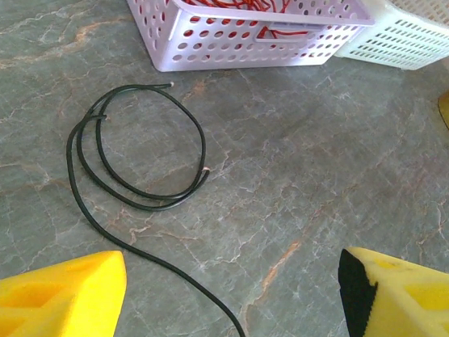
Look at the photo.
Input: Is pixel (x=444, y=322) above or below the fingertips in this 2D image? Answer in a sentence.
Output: In the 2D image, pixel (x=444, y=322) is below the fingertips.
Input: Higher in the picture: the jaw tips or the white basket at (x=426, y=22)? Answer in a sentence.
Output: In the picture, the white basket at (x=426, y=22) appears higher than the jaw tips.
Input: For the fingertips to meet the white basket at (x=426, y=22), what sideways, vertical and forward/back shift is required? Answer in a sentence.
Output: Move 8.9 inches to the right, 1.7 inches up and 12.8 inches forward.
